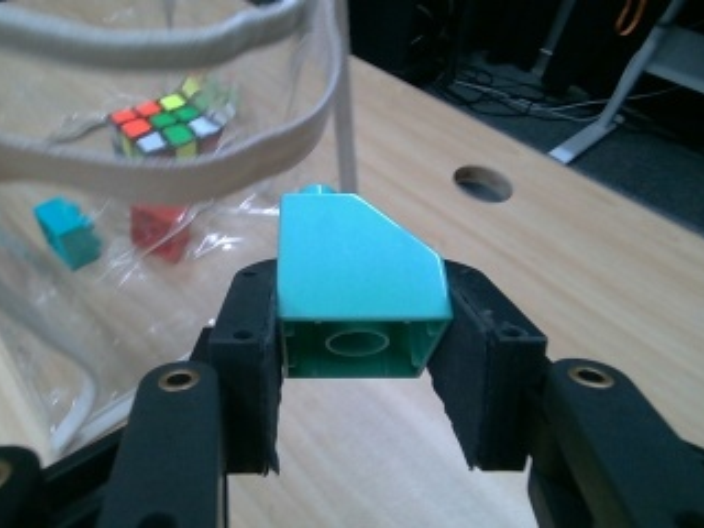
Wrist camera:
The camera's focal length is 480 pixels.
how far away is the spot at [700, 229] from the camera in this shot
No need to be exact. 1.52 metres
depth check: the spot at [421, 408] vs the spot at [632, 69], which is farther the spot at [632, 69]
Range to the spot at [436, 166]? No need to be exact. 0.42 metres
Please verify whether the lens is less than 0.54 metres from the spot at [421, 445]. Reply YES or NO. YES
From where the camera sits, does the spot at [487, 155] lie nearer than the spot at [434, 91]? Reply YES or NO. YES
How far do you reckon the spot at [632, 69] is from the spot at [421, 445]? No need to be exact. 1.85 metres
